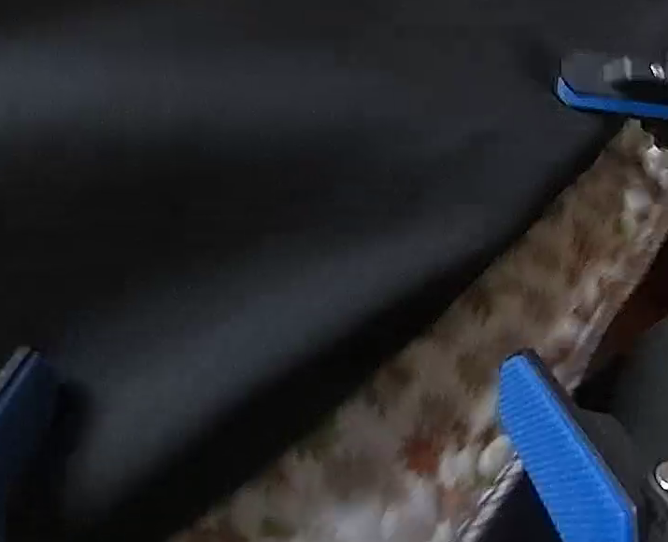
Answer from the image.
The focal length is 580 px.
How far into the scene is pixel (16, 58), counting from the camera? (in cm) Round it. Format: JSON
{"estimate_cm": 14}
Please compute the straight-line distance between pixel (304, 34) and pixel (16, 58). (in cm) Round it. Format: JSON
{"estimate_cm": 10}
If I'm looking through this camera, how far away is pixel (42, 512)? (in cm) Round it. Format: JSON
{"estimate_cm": 9}
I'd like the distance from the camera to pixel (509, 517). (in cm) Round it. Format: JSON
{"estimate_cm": 14}
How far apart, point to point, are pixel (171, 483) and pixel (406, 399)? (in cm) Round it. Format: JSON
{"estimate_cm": 6}
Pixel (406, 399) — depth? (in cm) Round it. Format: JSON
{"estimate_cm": 14}
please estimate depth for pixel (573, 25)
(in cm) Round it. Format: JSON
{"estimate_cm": 27}
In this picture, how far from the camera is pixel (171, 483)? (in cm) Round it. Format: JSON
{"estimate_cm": 11}
